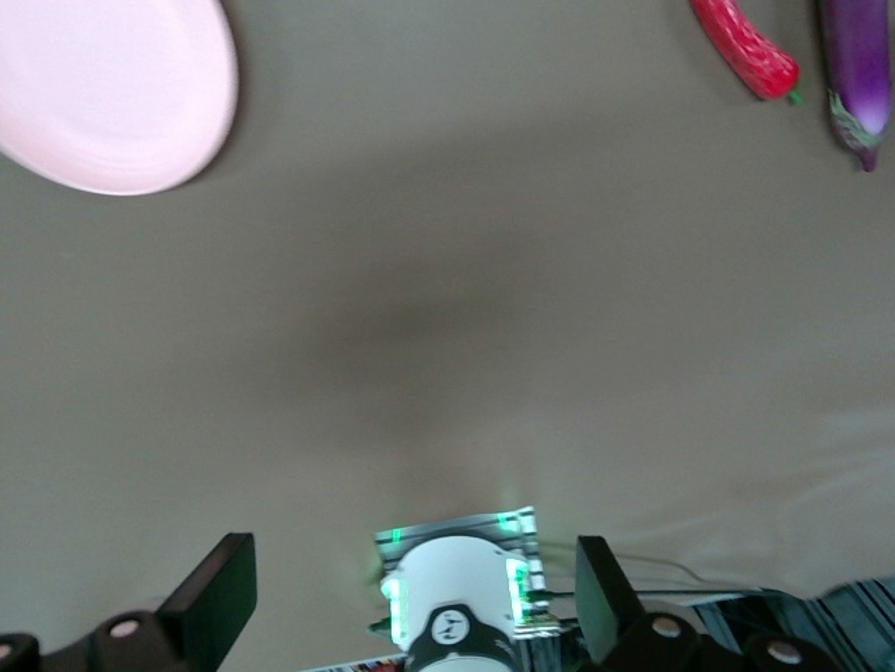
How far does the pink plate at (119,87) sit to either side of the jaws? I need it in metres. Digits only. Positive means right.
-0.236
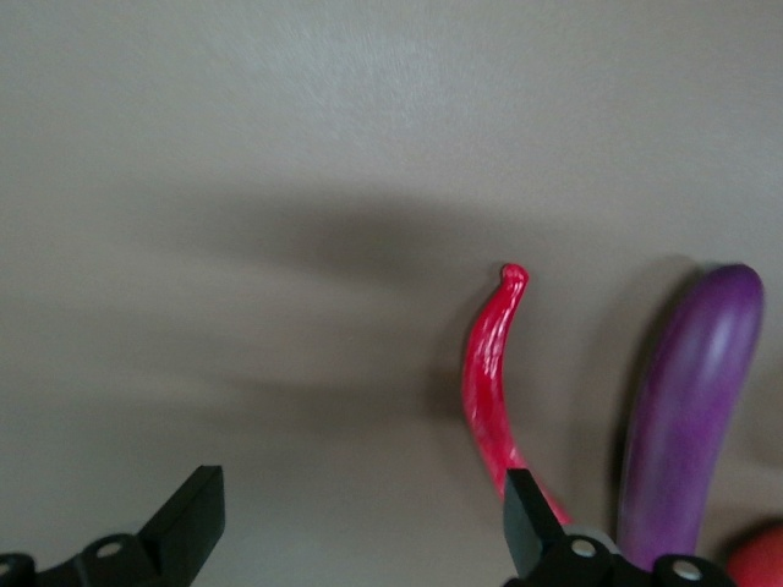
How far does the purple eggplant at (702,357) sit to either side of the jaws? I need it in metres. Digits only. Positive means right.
0.145
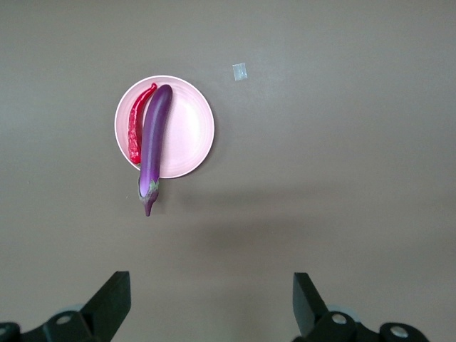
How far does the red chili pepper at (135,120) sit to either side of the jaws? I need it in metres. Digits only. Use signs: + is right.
-0.175
